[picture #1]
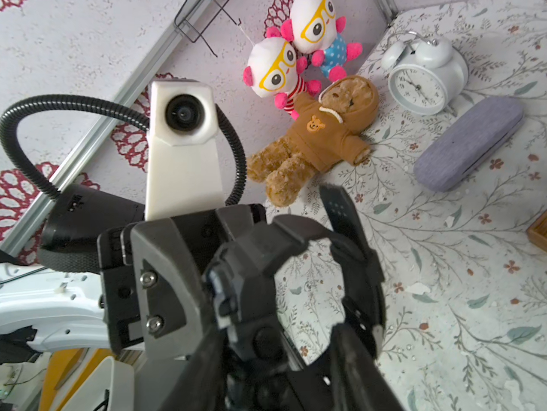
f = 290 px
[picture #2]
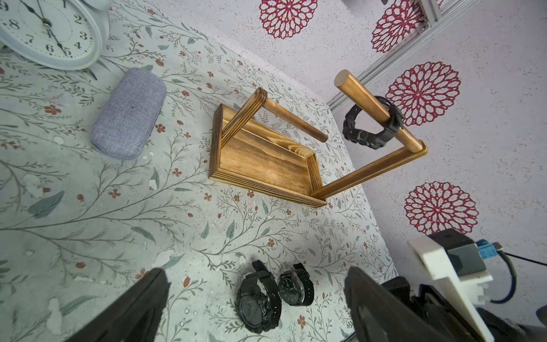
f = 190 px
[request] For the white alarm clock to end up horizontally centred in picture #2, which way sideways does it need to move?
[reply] right
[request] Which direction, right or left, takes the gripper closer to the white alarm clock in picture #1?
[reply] right
